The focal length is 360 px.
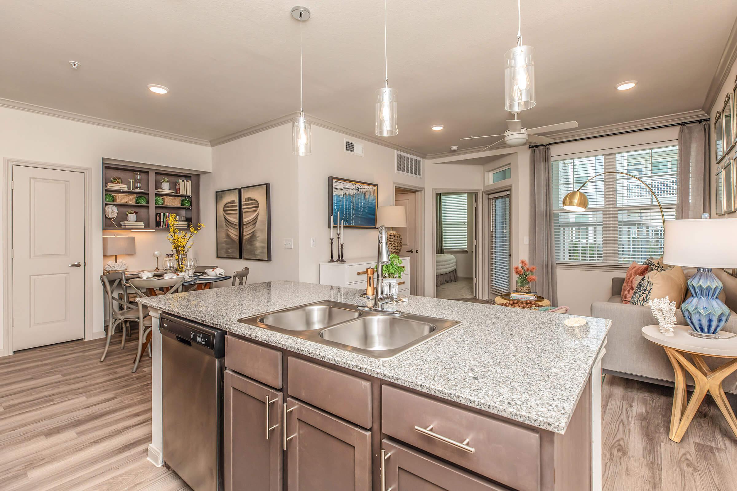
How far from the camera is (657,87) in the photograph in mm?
3504

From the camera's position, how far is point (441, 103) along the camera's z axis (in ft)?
12.8

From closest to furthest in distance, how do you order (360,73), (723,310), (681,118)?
(723,310)
(360,73)
(681,118)

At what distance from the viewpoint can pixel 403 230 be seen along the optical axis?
652 cm

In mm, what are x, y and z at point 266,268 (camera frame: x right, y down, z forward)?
(-1309, 292, 4617)

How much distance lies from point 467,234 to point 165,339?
8.23 metres

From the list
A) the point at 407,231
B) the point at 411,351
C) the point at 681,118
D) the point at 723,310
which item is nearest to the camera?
the point at 411,351

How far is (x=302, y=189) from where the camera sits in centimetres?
421

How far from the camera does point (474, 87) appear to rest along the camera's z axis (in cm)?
350

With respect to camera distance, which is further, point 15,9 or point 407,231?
point 407,231

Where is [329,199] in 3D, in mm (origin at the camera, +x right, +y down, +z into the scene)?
(-483, -571, 4527)

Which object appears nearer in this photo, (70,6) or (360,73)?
(70,6)

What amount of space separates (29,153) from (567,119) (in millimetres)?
6168

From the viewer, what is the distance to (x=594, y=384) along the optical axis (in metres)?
1.30

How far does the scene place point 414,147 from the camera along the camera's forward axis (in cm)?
576

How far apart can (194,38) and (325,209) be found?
2314 millimetres

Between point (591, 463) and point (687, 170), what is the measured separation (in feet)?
14.4

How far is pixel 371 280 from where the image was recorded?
196cm

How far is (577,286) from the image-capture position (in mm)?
5023

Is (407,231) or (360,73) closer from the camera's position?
(360,73)

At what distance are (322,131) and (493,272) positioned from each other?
3.96 metres

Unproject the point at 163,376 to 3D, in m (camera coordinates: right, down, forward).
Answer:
(-1.07, 0.68, 1.88)

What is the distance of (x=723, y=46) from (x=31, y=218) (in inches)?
260
